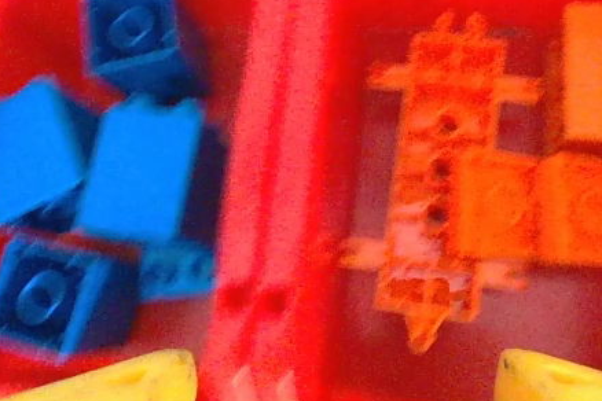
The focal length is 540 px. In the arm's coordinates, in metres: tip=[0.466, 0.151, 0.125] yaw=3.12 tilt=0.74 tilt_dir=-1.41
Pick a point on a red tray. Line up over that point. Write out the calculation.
Red tray: pixel (285, 28)
Spot straight below the gripper: (393, 349)
Offset right in the picture ≈ -0.021 m
Offset up in the picture ≈ 0.084 m
Picture right, in the arm's axes = (cos(yaw), sin(yaw)) = (cos(3.12), sin(3.12)) = (-1.000, 0.022)
Picture up, in the arm's axes = (-sin(yaw), cos(yaw)) = (-0.022, -1.000)
Move = offset right × picture right + offset up × picture up = -0.021 × (-1.000, 0.022) + 0.084 × (-0.022, -1.000) = (0.019, -0.084) m
Goal = tip + move = (0.466, 0.151) + (0.019, -0.084) = (0.485, 0.067) m
Distance to move = √(0.019² + (-0.084)²) = 0.086 m
Lined up before moving (within 0.02 m)? 0.086 ≥ 0.02, so no
